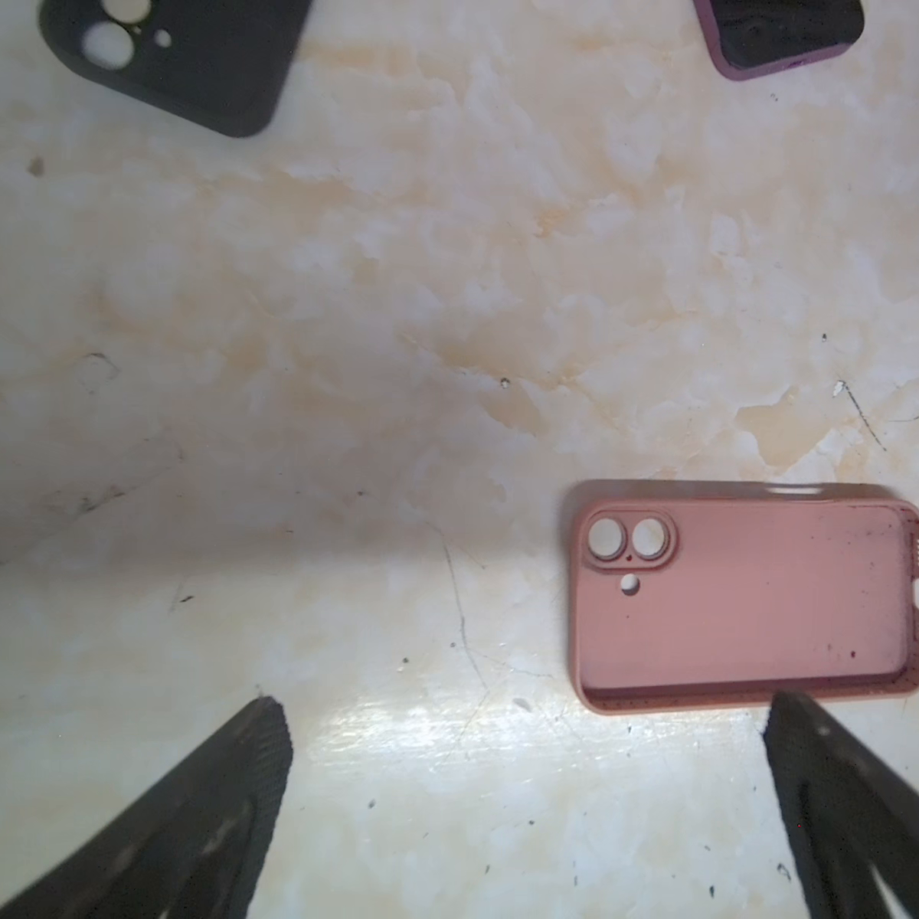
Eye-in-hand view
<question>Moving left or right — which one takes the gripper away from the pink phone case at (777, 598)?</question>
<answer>left</answer>
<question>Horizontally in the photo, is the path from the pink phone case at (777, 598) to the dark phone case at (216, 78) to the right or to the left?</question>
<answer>left</answer>
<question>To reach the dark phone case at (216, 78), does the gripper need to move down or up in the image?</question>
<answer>up</answer>
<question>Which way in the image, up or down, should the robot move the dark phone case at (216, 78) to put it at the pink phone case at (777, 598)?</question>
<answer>down</answer>
